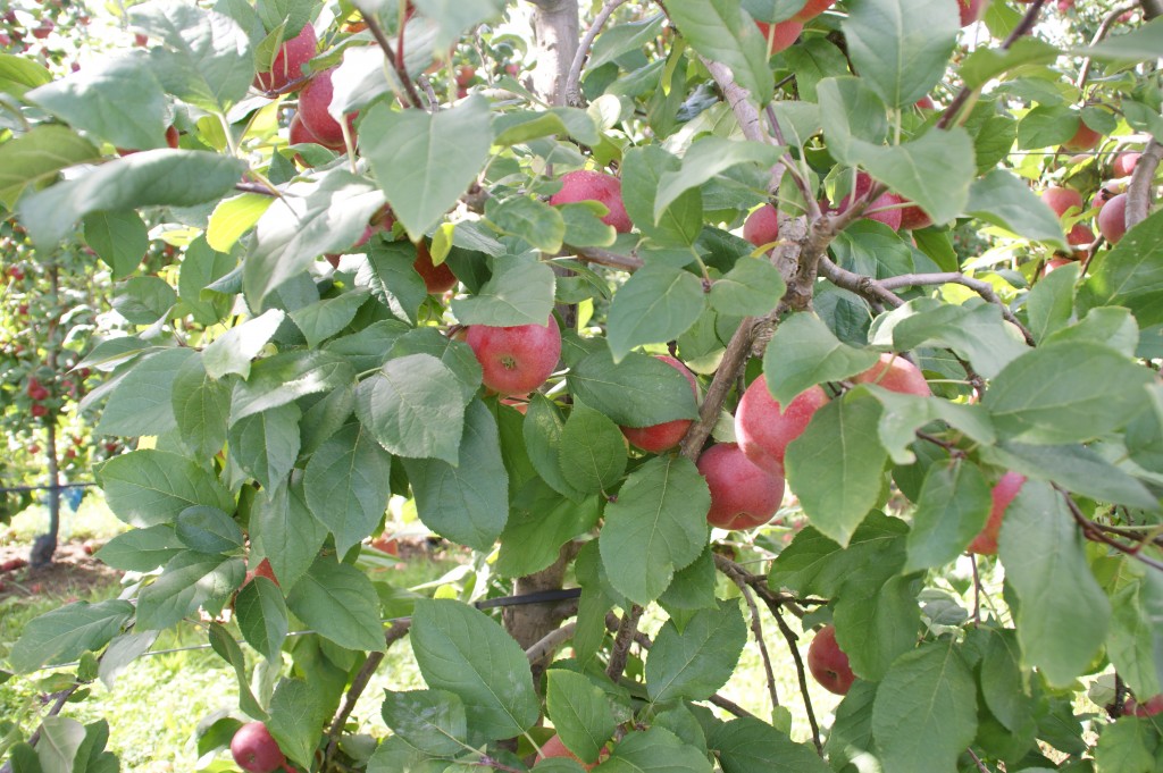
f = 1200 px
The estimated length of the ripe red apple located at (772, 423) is 2.4 inches.
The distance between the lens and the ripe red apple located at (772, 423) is 30.1 inches.
